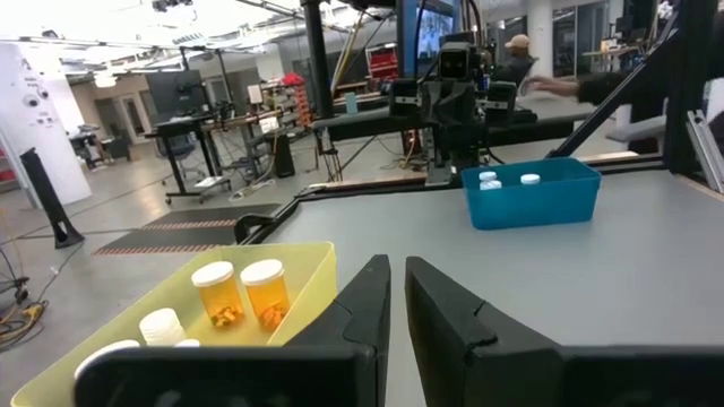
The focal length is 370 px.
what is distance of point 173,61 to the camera 4.65 m
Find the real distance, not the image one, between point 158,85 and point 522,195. 4.09 m
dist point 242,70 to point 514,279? 4.82 m
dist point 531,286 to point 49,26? 5.69 m
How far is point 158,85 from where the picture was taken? 3.69 m
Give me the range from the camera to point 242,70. 4.58 m
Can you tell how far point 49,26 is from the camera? 4.11 m
